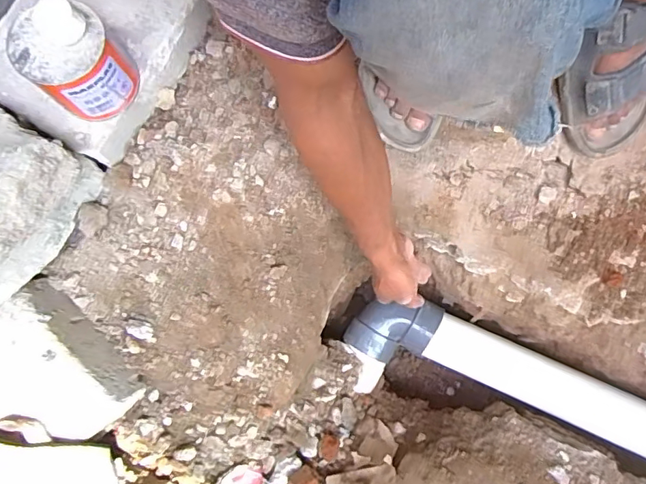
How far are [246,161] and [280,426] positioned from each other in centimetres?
36.7

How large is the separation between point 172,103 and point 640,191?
61.5 centimetres

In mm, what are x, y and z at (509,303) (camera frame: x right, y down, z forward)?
(275, 90, 713)

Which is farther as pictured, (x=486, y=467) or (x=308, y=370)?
(x=308, y=370)

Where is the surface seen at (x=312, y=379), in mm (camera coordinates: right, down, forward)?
(-14, 199, 722)

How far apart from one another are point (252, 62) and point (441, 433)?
568mm

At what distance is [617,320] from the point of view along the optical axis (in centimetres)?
65.0

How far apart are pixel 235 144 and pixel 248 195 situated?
0.066 meters

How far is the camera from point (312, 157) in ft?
1.414

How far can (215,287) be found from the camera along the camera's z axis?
0.639 metres

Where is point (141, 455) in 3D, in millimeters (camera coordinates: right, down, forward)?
(-242, 287, 685)

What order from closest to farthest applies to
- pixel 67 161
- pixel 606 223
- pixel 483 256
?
pixel 67 161, pixel 606 223, pixel 483 256

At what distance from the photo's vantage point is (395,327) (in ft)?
2.442

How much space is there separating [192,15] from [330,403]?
0.557 m

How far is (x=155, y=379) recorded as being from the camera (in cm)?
66.4

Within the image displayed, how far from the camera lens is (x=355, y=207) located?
497 millimetres

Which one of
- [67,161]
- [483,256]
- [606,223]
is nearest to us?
[67,161]

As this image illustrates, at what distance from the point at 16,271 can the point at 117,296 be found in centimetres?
11.2

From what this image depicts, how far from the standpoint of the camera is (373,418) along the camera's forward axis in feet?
2.377

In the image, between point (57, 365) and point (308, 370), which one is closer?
point (57, 365)

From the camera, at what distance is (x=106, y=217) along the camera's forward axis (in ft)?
2.120

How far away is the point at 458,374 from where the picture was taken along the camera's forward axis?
0.829 meters

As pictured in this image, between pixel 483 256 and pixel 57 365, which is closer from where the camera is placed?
pixel 57 365
